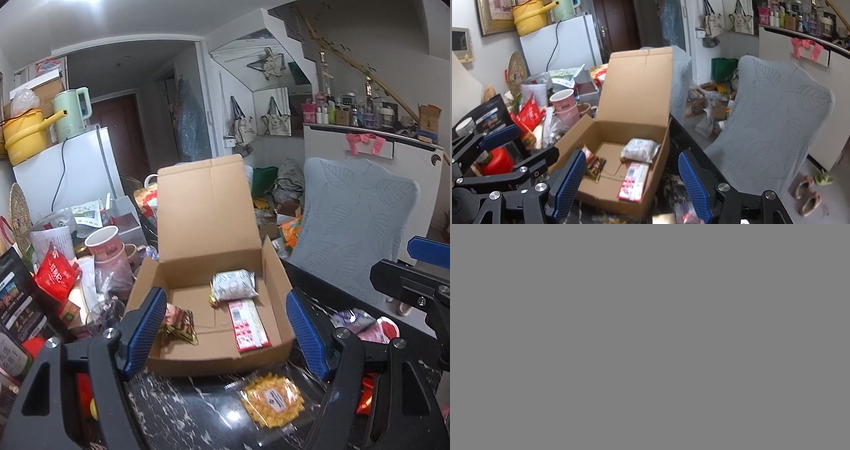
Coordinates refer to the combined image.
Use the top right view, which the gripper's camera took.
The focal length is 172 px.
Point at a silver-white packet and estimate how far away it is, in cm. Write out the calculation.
Position in the image: (640, 150)
Opposite edges: (639, 162), (641, 138)
Span in pixels = √((641 − 639)² + (162 − 138)²) = 24 px
True span ≈ 6.4 cm
Distance from the camera = focal length × true span / span in pixels = 172 × 6.4 / 24 = 45.9 cm
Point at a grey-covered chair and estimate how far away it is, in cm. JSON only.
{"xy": [775, 133], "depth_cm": 44.6}
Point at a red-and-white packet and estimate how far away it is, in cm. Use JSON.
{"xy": [633, 181], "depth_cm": 39.2}
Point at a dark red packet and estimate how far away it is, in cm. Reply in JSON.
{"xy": [594, 167], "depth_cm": 43.6}
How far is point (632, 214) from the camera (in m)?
0.30
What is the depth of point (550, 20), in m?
0.99
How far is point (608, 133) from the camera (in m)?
0.54
